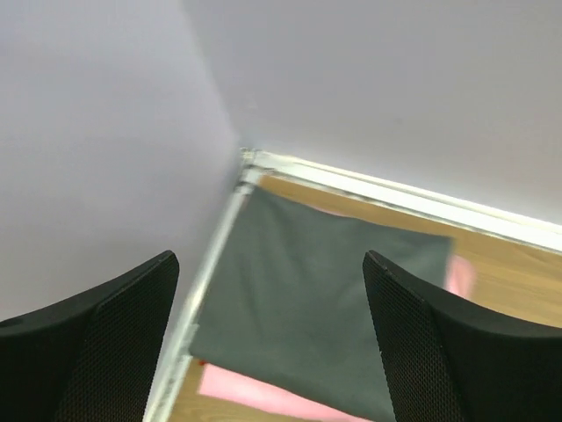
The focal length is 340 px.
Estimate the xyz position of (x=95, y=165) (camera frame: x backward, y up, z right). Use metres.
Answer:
(-0.261, 0.038, -0.144)

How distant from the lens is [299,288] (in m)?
0.368

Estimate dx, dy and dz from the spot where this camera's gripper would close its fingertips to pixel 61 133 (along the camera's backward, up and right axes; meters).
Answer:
(-0.077, 0.073, -0.141)

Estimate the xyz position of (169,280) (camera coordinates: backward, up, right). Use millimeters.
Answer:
(-138, -26, -46)

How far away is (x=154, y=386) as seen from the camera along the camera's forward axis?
42.2 centimetres

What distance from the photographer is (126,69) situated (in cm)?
26.6

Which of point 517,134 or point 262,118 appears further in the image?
point 262,118

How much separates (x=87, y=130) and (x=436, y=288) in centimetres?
25.0

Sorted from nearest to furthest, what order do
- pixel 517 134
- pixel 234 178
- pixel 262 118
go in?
pixel 517 134
pixel 262 118
pixel 234 178

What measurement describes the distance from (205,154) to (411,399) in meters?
0.386

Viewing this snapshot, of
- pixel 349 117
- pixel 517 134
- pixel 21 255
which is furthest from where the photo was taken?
pixel 349 117

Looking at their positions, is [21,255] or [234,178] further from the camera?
[234,178]

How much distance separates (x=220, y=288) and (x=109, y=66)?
23.5 centimetres

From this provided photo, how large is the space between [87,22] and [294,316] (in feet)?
0.980

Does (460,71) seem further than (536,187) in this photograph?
No

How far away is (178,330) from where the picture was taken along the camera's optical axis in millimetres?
447

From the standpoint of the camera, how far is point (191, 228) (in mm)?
449

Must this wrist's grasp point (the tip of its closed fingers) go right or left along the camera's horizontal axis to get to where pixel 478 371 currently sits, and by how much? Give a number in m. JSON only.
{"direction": "right", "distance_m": 0.042}

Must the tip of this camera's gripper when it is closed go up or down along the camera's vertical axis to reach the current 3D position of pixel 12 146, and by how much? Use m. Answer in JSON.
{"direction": "up", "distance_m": 0.059}

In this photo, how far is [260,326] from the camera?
0.350m

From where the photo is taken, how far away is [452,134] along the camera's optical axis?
343mm

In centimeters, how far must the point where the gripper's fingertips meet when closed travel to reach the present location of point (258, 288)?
22.9

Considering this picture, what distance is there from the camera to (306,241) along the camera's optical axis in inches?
15.52

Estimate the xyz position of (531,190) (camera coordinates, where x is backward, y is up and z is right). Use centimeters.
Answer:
(-38.5, 2.8, 28.1)

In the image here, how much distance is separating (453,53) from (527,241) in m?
0.295

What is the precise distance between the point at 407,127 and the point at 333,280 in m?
0.178

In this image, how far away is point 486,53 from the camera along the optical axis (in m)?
0.245
